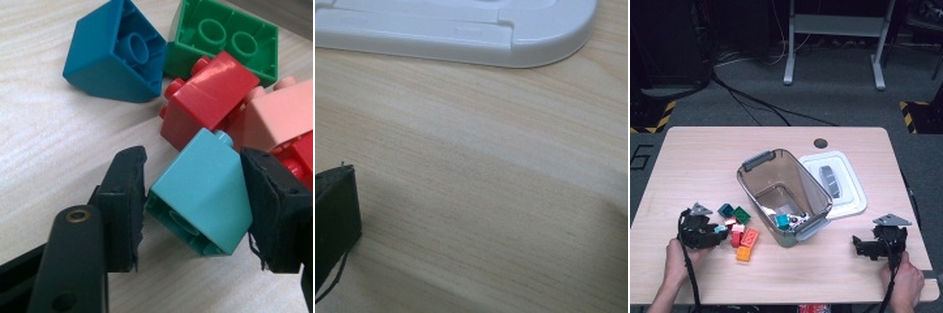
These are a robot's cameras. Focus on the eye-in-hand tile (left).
### In this image, is the teal sloped brick at (202, 192) over 10 centimetres away from the camera? Write 1 for yes and 0 for no.
0

### Distance from the red brick at (208, 98) to the teal sloped brick at (202, 192) in centimetres?
3.8 centimetres

### What distance is there between the green brick at (222, 40) and the pink brick at (283, 113) in centimetres?
4.4 centimetres

### So how far away from us is the pink brick at (283, 113) in this picture in centimetres?
10.3 centimetres

